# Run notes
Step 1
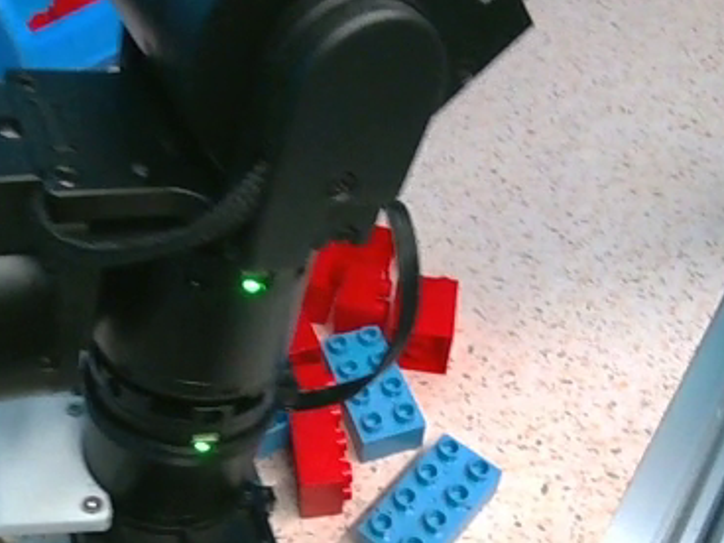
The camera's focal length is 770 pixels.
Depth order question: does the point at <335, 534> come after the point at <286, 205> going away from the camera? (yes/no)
Yes
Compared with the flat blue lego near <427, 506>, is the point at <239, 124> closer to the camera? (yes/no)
Yes
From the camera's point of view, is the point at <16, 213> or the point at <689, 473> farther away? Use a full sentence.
When the point at <689, 473> and the point at <16, 213> are compared by camera distance, the farther is the point at <689, 473>.
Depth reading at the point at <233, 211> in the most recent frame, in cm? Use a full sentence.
The depth of the point at <233, 211> in the most recent frame is 15.3 centimeters.
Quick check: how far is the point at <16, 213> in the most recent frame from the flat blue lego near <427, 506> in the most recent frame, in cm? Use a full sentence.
The straight-line distance between the point at <16, 213> in the most recent frame and the flat blue lego near <427, 506> in the most recent frame is 23.0 centimeters.
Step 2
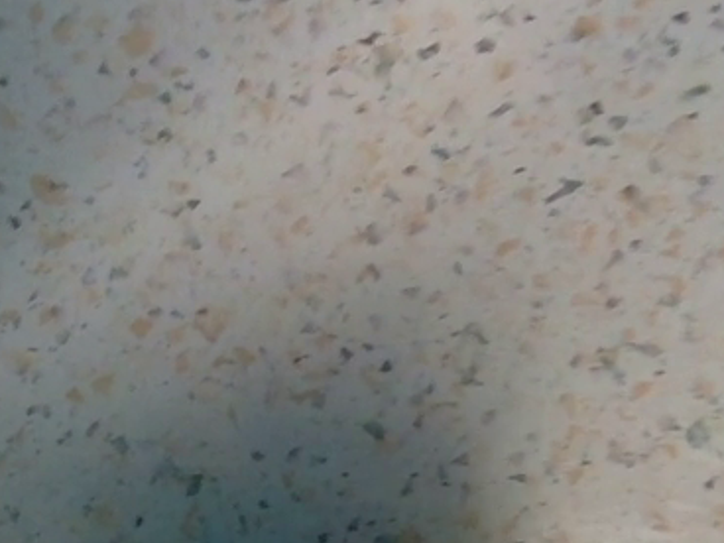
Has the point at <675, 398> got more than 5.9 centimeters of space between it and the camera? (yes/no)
Yes
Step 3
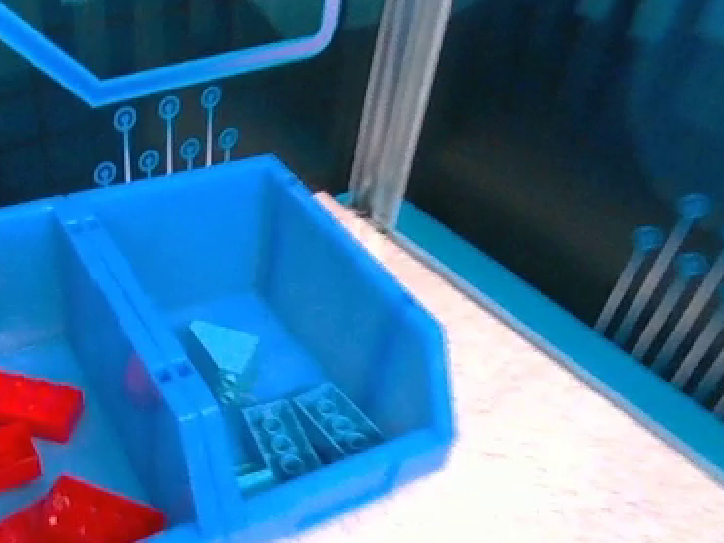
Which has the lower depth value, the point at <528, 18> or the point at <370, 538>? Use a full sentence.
Of the point at <370, 538> and the point at <528, 18>, the one nearer the lens is the point at <370, 538>.
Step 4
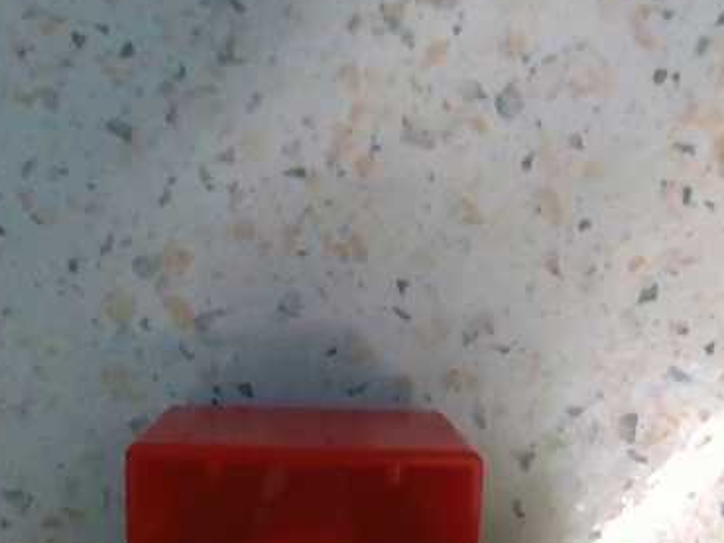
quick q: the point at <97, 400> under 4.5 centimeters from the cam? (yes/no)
No
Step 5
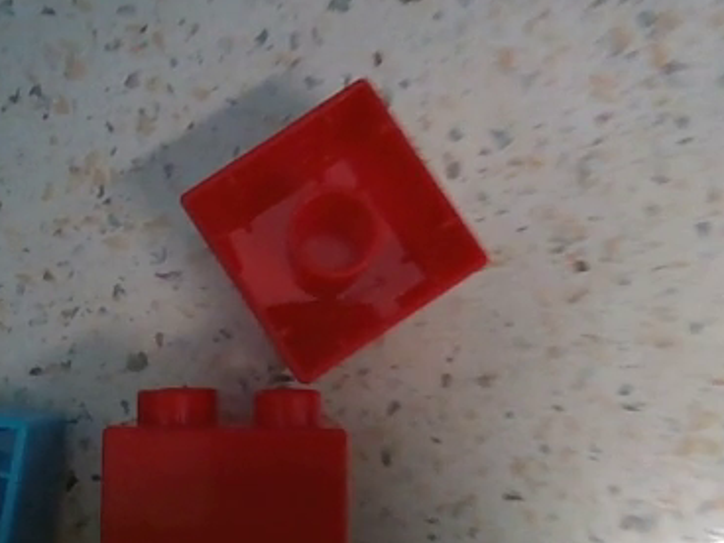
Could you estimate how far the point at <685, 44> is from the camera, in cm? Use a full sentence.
Looking through the camera, the point at <685, 44> is about 14.1 centimeters away.
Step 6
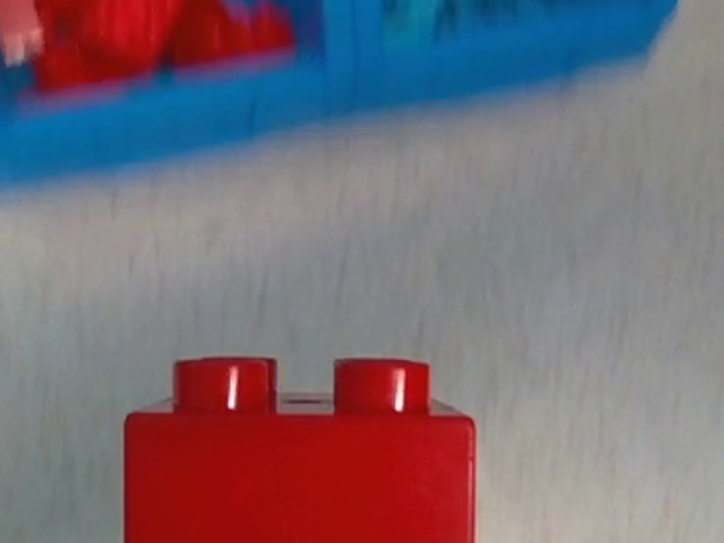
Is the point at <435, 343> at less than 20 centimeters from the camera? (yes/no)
No
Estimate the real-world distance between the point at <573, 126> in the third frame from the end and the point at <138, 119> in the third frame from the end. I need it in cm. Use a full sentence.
The direct distance between the point at <573, 126> in the third frame from the end and the point at <138, 119> in the third frame from the end works out to 5.0 centimeters.
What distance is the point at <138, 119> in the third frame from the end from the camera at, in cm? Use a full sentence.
The scene depth at the point at <138, 119> in the third frame from the end is 8.8 centimeters.
